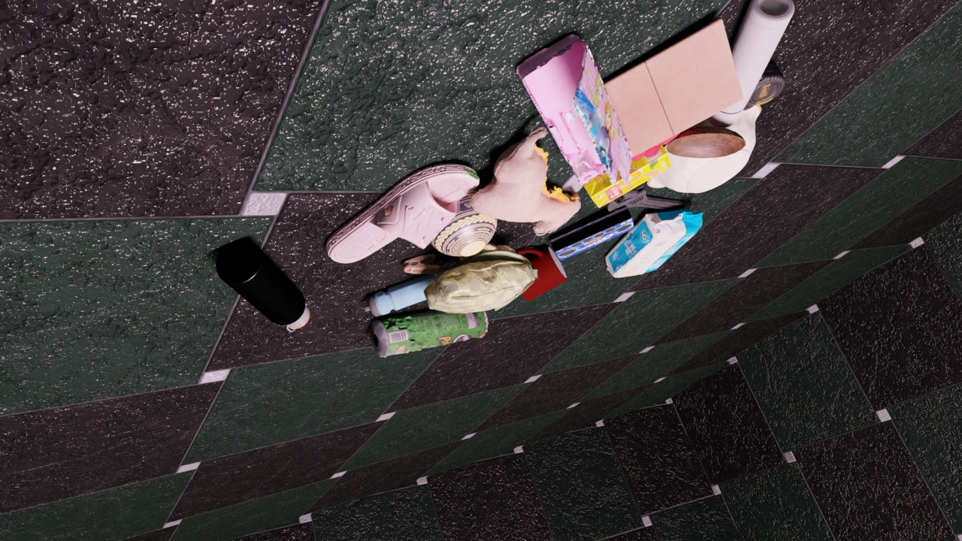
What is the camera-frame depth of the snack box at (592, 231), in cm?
125.5
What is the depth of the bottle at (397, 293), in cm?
117.1
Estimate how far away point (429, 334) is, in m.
1.273
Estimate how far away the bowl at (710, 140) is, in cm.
104.0
